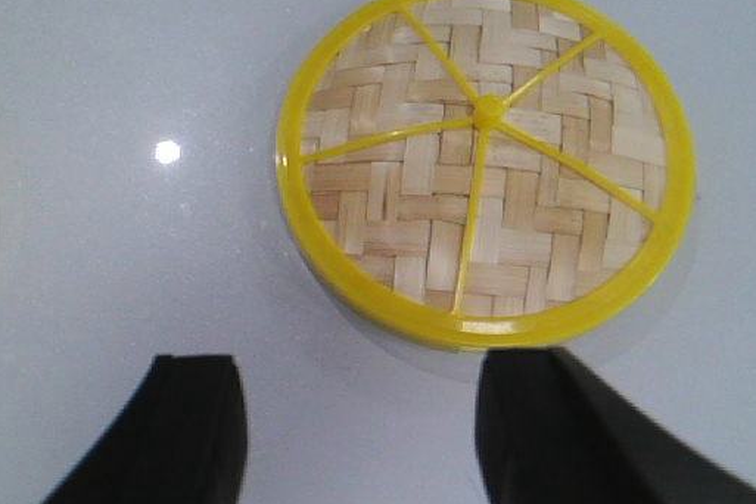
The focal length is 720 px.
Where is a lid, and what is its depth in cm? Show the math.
Position in the image: (484, 151)
Opposite edges: (279, 177), (690, 147)
Apparent size = √((690 - 279)² + (177 - 147)²) = 412 px
Real size ≈ 21.8 cm
Distance from the camera = focal length × real size / apparent size = 720 × 21.8 / 412 = 38.1 cm
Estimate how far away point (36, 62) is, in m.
0.438
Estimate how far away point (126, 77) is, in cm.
43.3
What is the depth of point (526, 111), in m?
0.375
